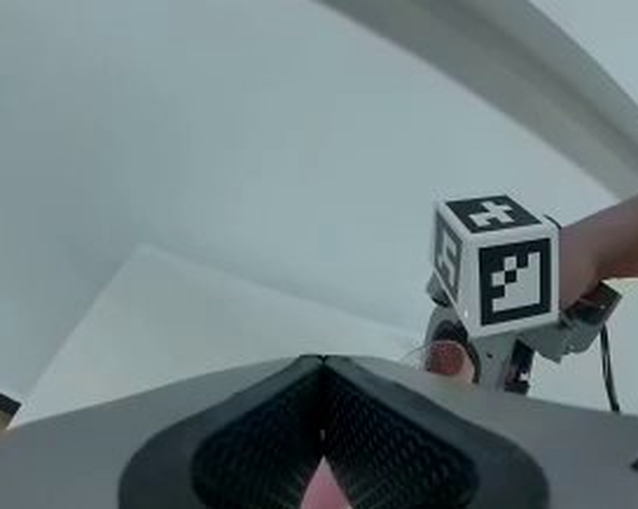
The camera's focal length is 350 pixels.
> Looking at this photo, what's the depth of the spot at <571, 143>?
It's 77.7 centimetres away.
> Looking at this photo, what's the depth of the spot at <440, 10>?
It's 60.9 centimetres away.
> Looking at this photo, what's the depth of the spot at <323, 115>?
It's 66.6 centimetres away.
